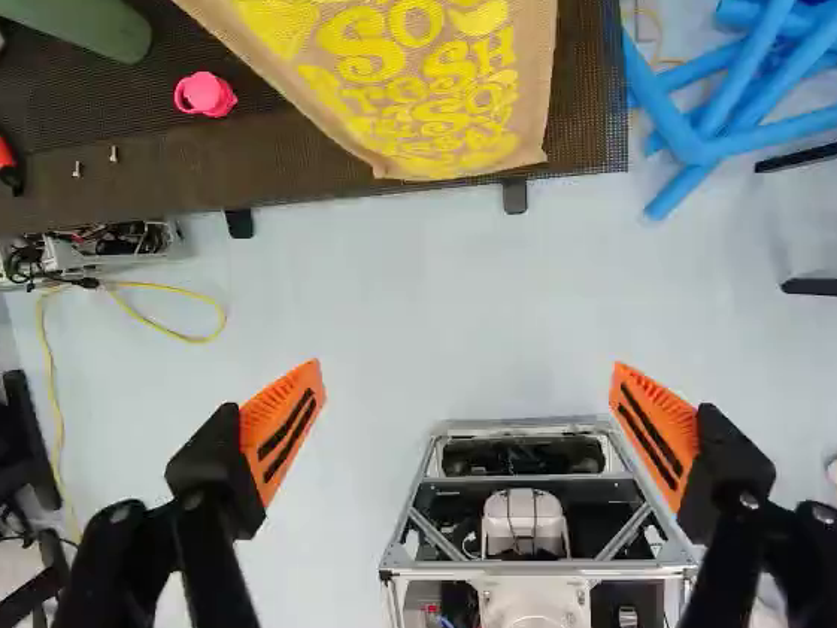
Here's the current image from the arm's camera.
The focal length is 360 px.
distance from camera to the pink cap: 44.0 cm
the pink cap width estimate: 5.3 cm
